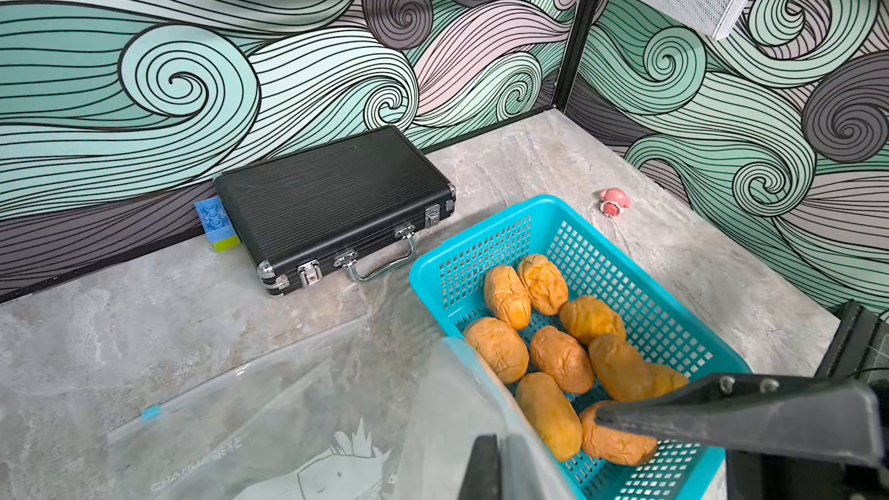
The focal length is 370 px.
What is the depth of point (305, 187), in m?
0.554
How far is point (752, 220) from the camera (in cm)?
74.8
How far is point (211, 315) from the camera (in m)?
0.478
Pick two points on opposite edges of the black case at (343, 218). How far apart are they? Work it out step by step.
Physical size ≈ 22.9 cm
Opposite edges: (323, 145), (361, 280)
Apparent size = √((361 - 323)² + (280 - 145)²) = 140 px
